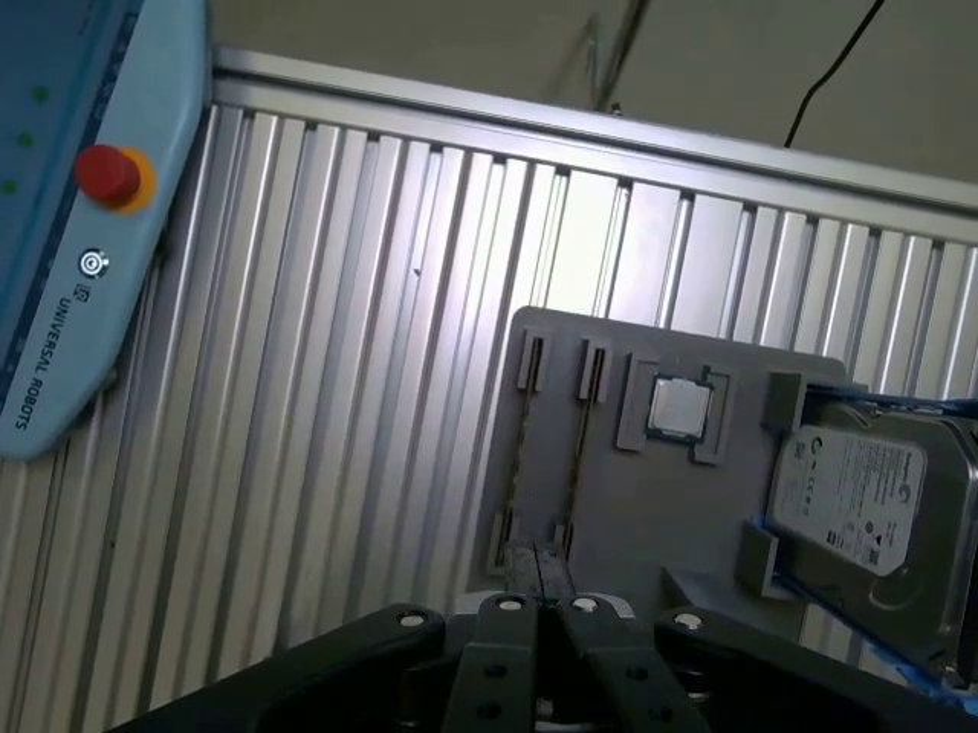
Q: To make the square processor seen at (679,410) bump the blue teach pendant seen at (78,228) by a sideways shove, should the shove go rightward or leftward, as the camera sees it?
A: leftward
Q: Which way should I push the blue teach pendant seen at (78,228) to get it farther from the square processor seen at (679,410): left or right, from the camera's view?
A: left
